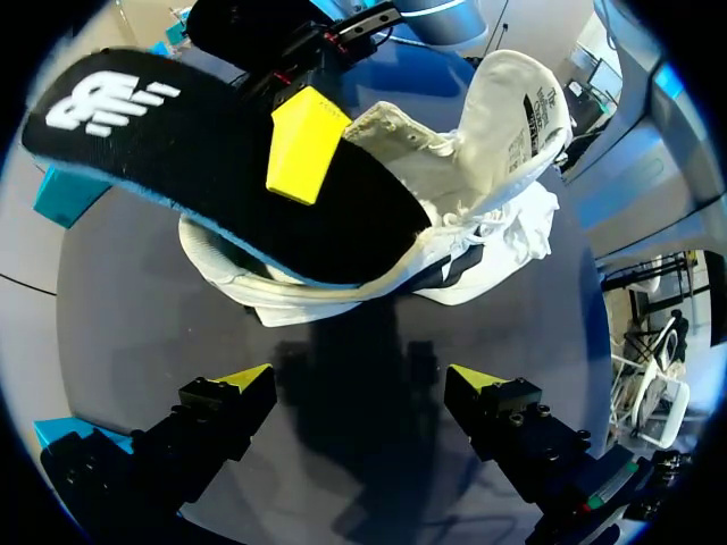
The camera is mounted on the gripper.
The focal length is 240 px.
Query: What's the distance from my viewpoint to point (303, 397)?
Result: I'd say 17.7 centimeters.
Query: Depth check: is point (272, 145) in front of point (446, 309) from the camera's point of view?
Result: yes
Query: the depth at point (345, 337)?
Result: Somewhere near 19.0 centimeters.
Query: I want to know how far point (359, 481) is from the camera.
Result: 15.9 centimeters from the camera.
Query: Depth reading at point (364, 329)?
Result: Close to 19.1 centimeters.
